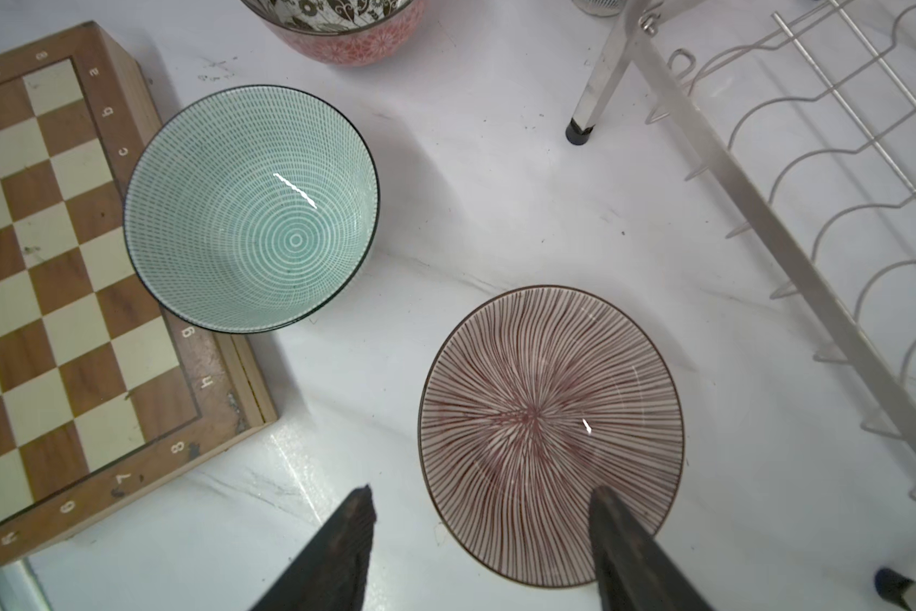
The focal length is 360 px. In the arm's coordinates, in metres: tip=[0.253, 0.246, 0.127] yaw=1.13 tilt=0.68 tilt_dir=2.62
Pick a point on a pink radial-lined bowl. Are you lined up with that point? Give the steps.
Pink radial-lined bowl: pixel (551, 432)
Where the gripper would land if lowered straight down: (463, 449)
Offset right in the image ≈ 0.049 m
Offset up in the image ≈ 0.006 m
Image right, in the arm's axes = (cos(yaw), sin(yaw)) = (cos(1.13), sin(1.13)) = (0.427, 0.904)
Image up, in the arm's axes = (-sin(yaw), cos(yaw)) = (-0.904, 0.427)
Move = offset right × image right + offset up × image up = 0.049 × (0.427, 0.904) + 0.006 × (-0.904, 0.427) = (0.015, 0.047) m
Target = tip + move = (0.253, 0.246) + (0.015, 0.047) = (0.268, 0.293) m
Length of the move = √(0.015² + 0.047²) = 0.049 m
Lined up (within 0.02 m)? 0.049 ≥ 0.02, so no
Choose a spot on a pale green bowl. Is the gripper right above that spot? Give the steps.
Pale green bowl: pixel (250, 210)
Where the gripper would land if lowered straight down: (463, 449)
Offset right in the image ≈ -0.122 m
Offset up in the image ≈ 0.124 m
Image right, in the arm's axes = (cos(yaw), sin(yaw)) = (cos(1.13), sin(1.13)) = (0.427, 0.904)
Image up, in the arm's axes = (-sin(yaw), cos(yaw)) = (-0.904, 0.427)
Move = offset right × image right + offset up × image up = -0.122 × (0.427, 0.904) + 0.124 × (-0.904, 0.427) = (-0.164, -0.057) m
Target = tip + move = (0.253, 0.246) + (-0.164, -0.057) = (0.089, 0.189) m
Length of the move = √((-0.164)² + (-0.057)²) = 0.174 m
Lined up (within 0.02 m)? 0.174 ≥ 0.02, so no
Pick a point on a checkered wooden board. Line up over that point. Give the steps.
Checkered wooden board: pixel (72, 275)
Where the gripper would land if lowered straight down: (463, 449)
Offset right in the image ≈ -0.199 m
Offset up in the image ≈ 0.082 m
Image right, in the arm's axes = (cos(yaw), sin(yaw)) = (cos(1.13), sin(1.13)) = (0.427, 0.904)
Image up, in the arm's axes = (-sin(yaw), cos(yaw)) = (-0.904, 0.427)
Move = offset right × image right + offset up × image up = -0.199 × (0.427, 0.904) + 0.082 × (-0.904, 0.427) = (-0.159, -0.145) m
Target = tip + move = (0.253, 0.246) + (-0.159, -0.145) = (0.094, 0.101) m
Length of the move = √((-0.159)² + (-0.145)²) = 0.215 m
Lined up before moving (within 0.02 m)? 0.215 ≥ 0.02, so no
